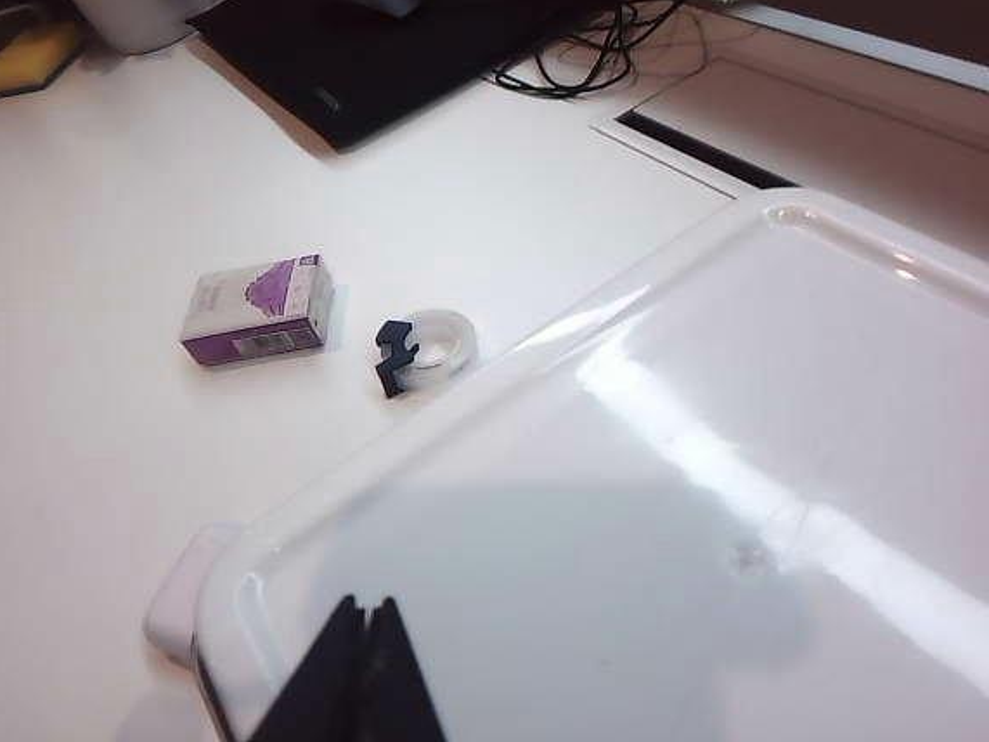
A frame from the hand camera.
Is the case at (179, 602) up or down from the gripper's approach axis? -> down
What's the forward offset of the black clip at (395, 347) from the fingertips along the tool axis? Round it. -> 27 cm
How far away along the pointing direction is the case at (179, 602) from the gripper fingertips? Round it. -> 14 cm
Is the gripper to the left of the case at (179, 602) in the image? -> no
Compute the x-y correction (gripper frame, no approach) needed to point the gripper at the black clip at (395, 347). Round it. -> 2 cm to the left / 13 cm down
